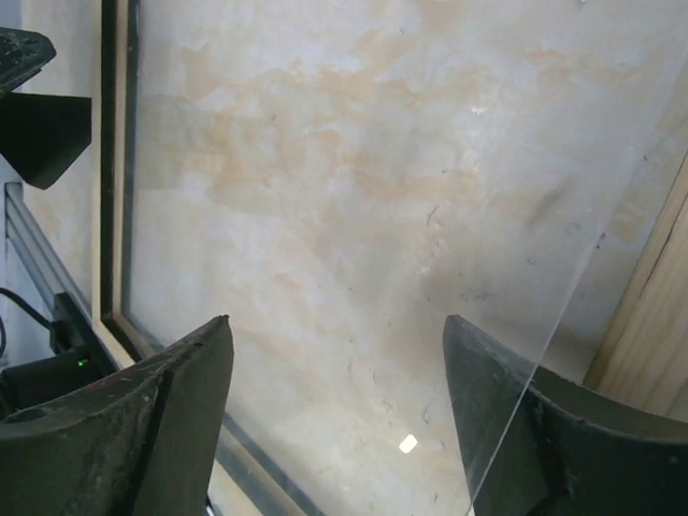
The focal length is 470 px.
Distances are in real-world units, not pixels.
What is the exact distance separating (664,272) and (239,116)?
0.621 ft

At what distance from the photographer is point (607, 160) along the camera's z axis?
0.118 m

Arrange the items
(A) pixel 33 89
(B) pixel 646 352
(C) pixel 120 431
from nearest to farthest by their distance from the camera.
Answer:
(C) pixel 120 431 < (B) pixel 646 352 < (A) pixel 33 89

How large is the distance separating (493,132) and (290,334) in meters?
0.131

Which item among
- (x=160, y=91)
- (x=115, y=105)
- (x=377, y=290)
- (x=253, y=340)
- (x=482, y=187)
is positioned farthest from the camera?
(x=115, y=105)

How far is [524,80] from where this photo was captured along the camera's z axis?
0.429 feet

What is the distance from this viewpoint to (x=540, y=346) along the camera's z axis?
0.450 feet

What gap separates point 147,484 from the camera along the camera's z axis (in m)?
0.084

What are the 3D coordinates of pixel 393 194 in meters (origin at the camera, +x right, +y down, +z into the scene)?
(0.018, -0.023, 0.168)

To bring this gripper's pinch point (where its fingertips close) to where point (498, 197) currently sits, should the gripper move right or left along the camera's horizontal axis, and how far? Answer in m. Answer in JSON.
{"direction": "right", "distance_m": 0.049}

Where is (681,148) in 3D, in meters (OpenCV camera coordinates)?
(0.080, -0.026, 0.107)

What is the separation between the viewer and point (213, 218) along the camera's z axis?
10.01 inches

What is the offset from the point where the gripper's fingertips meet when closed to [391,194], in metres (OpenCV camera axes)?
(0.019, -0.045, 0.020)

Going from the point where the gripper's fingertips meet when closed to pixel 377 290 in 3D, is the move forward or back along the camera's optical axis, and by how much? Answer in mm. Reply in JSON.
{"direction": "forward", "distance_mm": 30}

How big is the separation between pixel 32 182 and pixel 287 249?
212 mm

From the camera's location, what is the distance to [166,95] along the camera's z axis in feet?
0.892

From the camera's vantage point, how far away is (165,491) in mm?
93

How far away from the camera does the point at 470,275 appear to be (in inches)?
5.94

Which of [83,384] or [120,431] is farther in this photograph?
[83,384]

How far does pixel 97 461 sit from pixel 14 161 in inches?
12.27

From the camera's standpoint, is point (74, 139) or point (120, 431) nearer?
point (120, 431)

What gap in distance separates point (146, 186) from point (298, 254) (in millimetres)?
152

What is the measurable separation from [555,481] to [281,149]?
0.171m

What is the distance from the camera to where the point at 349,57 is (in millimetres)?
174

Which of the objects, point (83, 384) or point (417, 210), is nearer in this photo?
point (417, 210)

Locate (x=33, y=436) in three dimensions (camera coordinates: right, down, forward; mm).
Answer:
(-37, 22, 56)

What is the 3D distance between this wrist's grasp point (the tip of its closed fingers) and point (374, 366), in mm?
45
